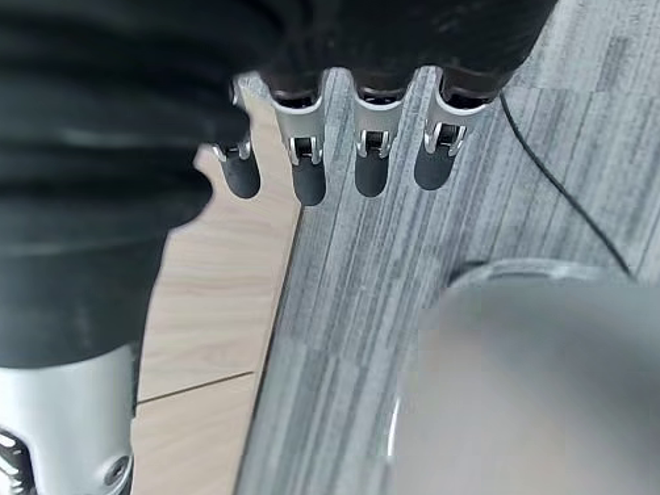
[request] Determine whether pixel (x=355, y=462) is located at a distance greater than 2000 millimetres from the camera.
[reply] no
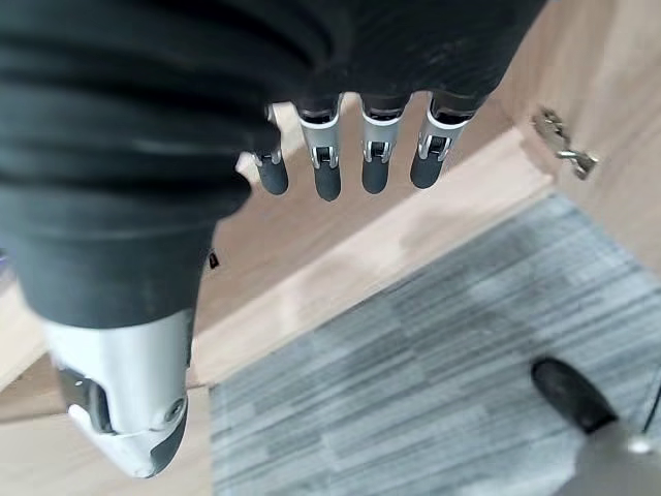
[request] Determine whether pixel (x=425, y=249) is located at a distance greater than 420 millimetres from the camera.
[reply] yes
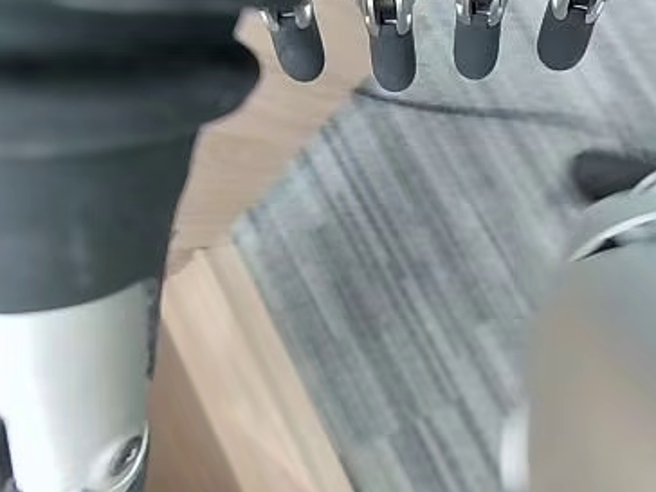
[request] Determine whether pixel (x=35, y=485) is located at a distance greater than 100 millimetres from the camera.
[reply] no
